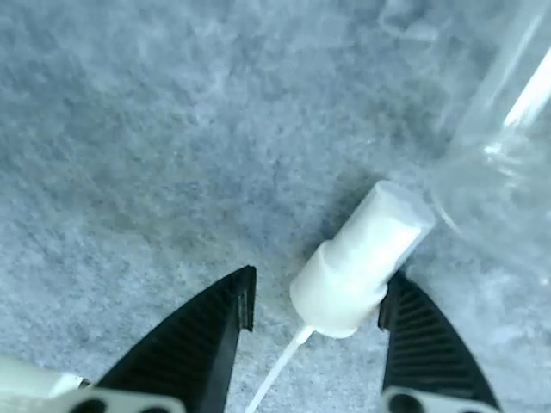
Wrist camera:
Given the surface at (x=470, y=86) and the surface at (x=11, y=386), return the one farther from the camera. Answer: The surface at (x=11, y=386).
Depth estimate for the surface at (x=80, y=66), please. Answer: 10 cm.
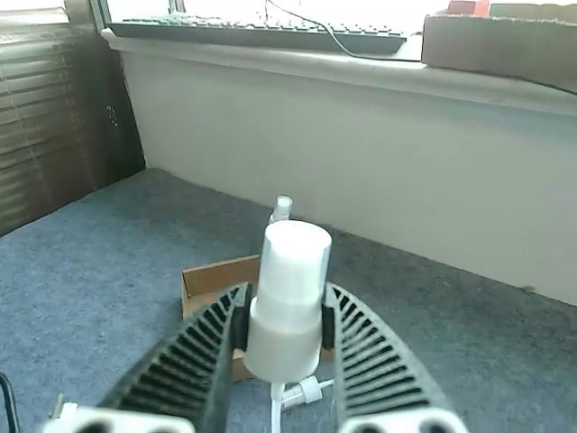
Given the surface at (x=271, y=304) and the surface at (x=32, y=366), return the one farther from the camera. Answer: The surface at (x=32, y=366).
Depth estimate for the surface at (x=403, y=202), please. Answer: 56 cm.
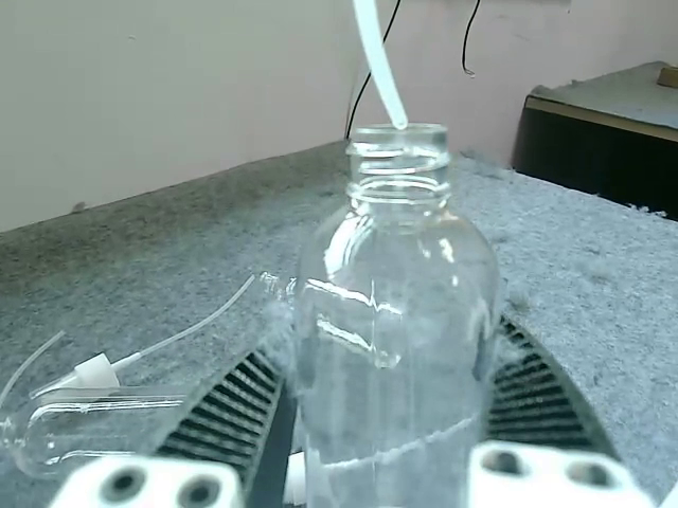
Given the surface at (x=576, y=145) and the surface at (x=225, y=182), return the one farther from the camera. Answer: The surface at (x=576, y=145).
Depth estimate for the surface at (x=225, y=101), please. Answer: 55 cm.
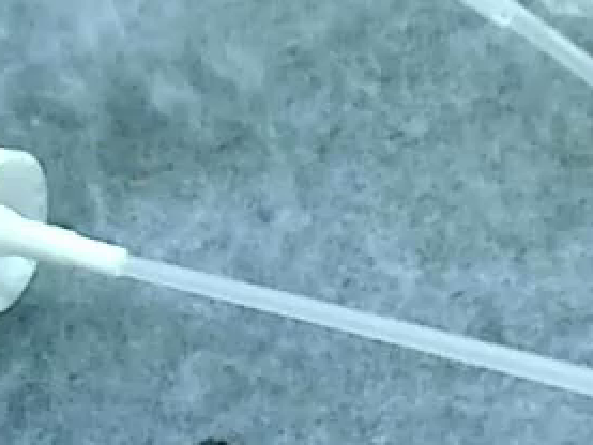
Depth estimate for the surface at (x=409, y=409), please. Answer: 13 cm.
